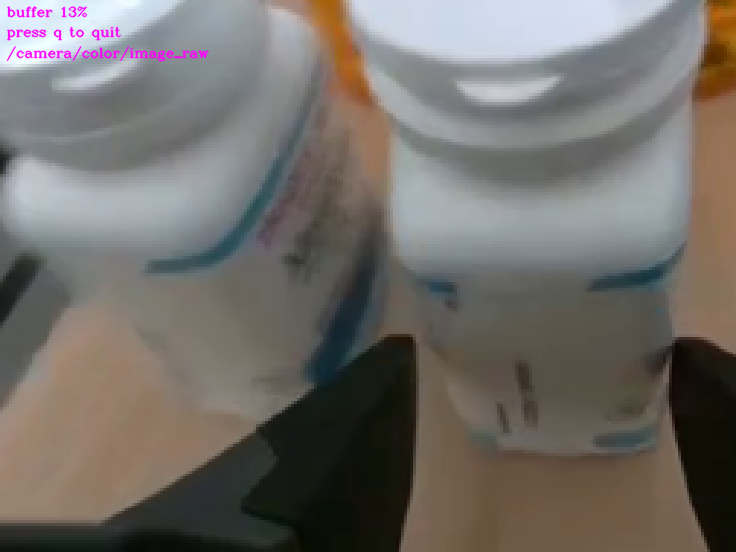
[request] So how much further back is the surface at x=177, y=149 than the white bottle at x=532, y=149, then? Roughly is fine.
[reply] 3 cm
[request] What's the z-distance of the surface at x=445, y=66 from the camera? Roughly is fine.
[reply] 7 cm
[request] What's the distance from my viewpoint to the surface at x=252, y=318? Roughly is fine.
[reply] 12 cm
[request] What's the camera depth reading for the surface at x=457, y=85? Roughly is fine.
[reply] 7 cm
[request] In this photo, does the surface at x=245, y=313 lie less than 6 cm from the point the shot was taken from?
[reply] No
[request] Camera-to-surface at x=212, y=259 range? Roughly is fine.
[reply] 11 cm
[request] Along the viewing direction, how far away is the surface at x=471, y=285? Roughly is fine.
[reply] 9 cm
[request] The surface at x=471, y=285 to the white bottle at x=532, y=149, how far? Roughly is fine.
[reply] 2 cm
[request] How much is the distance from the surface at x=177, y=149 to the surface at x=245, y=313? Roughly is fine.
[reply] 3 cm
